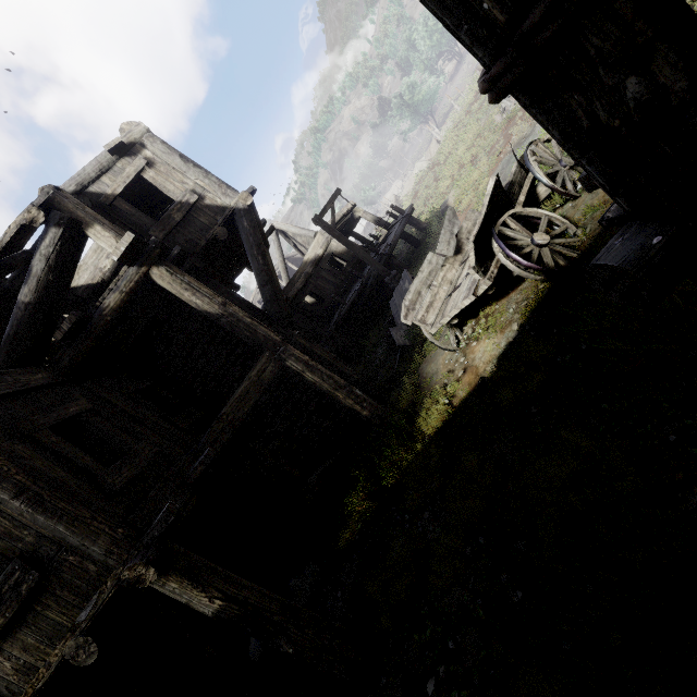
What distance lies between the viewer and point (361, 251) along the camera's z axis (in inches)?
521

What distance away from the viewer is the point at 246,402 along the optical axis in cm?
621

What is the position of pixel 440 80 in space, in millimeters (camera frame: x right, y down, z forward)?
(14268, -41621, 54031)

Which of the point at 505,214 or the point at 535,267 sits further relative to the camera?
the point at 505,214

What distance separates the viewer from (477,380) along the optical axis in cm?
512

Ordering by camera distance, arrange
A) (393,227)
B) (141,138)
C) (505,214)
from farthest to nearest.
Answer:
(393,227) → (141,138) → (505,214)

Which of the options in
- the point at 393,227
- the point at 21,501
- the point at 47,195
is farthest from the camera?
the point at 393,227

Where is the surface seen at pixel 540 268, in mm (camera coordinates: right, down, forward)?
(2169, -903, 3932)

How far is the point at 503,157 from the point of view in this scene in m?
12.4

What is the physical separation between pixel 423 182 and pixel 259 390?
26.3 meters

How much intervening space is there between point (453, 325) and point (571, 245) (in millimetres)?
2212

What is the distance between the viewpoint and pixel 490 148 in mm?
15828

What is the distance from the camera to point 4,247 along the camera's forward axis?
5.47 m

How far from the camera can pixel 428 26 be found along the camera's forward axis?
74.5 metres

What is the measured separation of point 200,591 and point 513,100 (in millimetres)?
20325

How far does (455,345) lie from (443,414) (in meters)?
1.25

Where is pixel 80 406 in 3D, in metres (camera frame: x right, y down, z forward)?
(-4.03, 0.88, 5.23)

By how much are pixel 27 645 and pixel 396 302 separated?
10587mm

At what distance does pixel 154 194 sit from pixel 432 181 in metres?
20.6

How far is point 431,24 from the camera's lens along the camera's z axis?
7419 centimetres

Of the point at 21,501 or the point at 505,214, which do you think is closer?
the point at 21,501

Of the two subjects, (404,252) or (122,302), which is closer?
(122,302)

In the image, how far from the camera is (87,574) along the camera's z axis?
3.74 m
